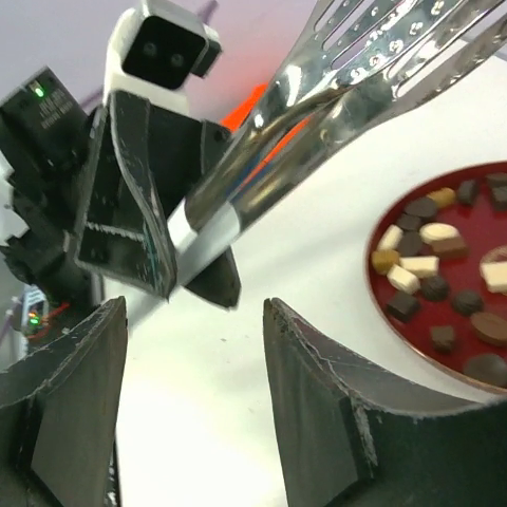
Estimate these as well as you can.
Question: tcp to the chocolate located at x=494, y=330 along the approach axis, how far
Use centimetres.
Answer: 12.7 cm more.

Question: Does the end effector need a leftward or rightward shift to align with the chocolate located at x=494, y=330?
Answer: Right, as far as I can tell.

